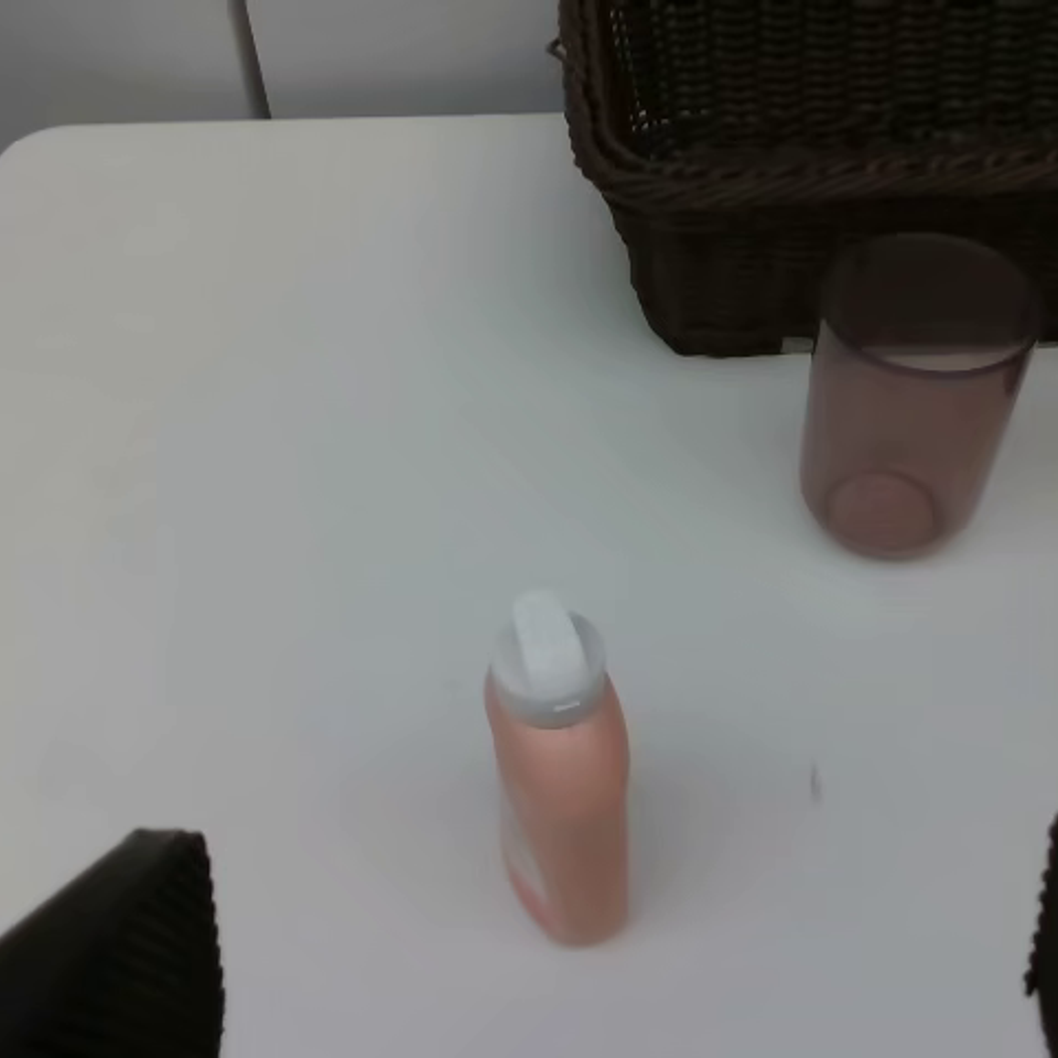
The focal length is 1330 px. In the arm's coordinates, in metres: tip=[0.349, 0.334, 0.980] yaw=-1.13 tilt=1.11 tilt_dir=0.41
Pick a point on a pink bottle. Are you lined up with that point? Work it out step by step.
Pink bottle: pixel (560, 796)
Going straight down, the gripper lands: below the image
Error right in the image ~ 0.000 m
Error up in the image ~ 0.103 m
Image right, in the arm's axes = (cos(yaw), sin(yaw)) = (cos(-1.13), sin(-1.13)) = (0.427, -0.904)
Image up, in the arm's axes = (-sin(yaw), cos(yaw)) = (0.904, 0.427)
Move = error right * image right + error up * image up = 0.000 * (0.427, -0.904) + 0.103 * (0.904, 0.427) = (0.093, 0.044) m
Goal = tip + move = (0.349, 0.334) + (0.093, 0.044) = (0.442, 0.378) m
Length of the move = sqrt(0.093**2 + 0.044**2) = 0.103 m
Lined up (within 0.02 m)? 0.103 >= 0.02, so no
